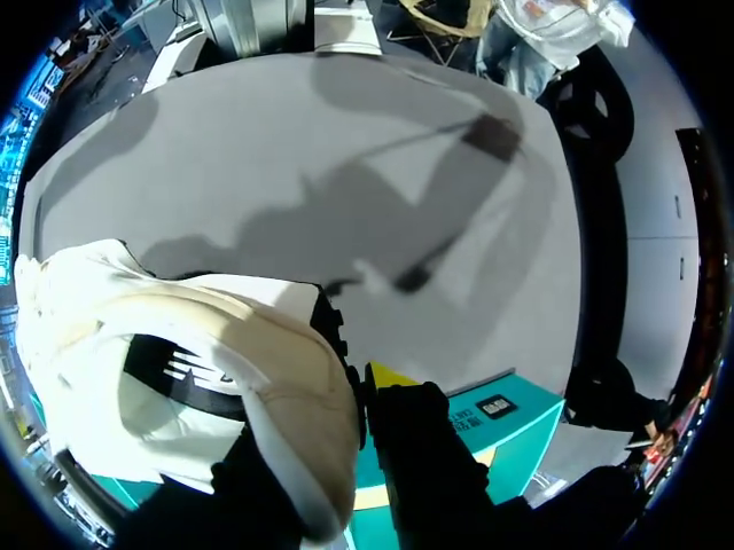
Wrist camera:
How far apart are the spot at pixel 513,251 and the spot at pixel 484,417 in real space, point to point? approximately 11.1in
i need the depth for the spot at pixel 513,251 approximately 14.4in
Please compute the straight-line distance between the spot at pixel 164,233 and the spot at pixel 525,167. approximately 25.5in
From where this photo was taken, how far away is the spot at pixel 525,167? approximately 14.6in
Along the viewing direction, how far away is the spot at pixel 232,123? approximately 10.8in
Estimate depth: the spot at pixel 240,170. approximately 11.1in
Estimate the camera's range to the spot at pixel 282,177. approximately 11.6in
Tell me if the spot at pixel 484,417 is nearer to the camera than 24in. yes
